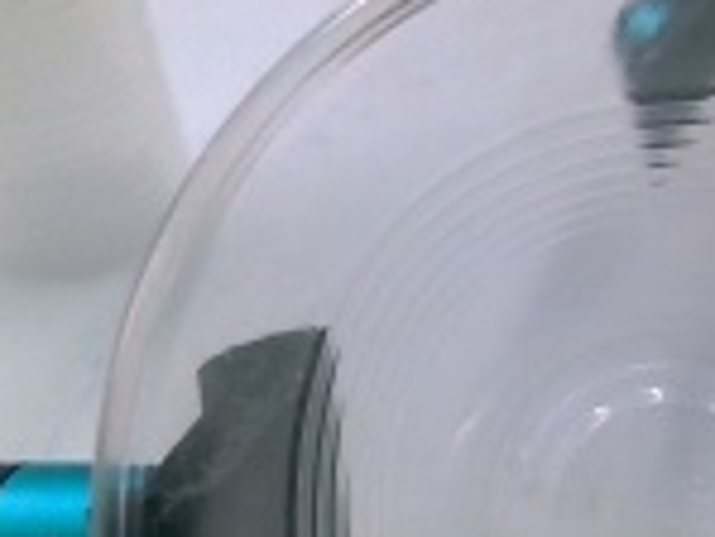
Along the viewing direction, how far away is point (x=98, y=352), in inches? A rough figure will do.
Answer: Around 12 in.
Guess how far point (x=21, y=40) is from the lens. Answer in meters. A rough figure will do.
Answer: Around 0.30 m.
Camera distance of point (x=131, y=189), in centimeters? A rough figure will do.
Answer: Around 33 cm.
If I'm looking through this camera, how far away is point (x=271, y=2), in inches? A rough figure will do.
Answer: Around 19 in.
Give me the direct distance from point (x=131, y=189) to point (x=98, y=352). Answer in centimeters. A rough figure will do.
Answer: Around 5 cm.
